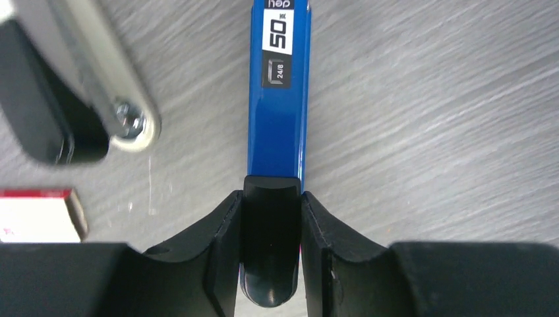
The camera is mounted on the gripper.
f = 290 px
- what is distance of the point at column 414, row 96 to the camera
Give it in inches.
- 6.4 in
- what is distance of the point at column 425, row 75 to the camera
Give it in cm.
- 15.9 cm
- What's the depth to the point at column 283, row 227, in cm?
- 12.6 cm
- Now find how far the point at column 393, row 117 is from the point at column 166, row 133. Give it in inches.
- 5.7 in
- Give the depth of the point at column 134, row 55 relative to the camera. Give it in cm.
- 17.2 cm
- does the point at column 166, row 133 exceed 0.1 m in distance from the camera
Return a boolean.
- true
